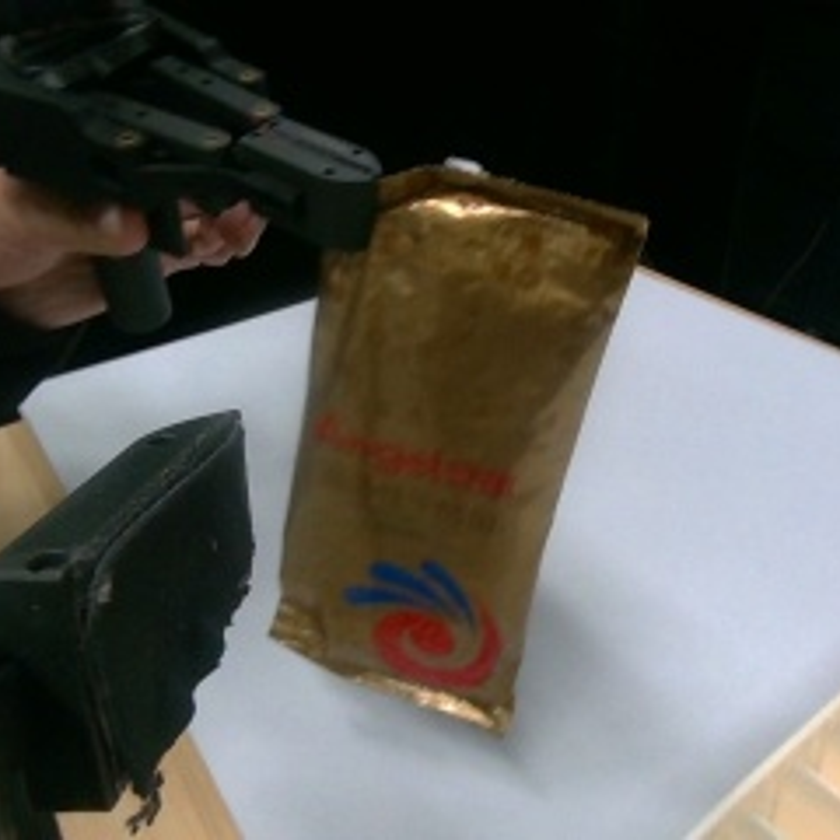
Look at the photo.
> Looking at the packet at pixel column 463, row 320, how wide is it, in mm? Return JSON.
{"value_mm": 81}
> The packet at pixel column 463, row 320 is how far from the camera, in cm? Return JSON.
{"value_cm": 20.3}
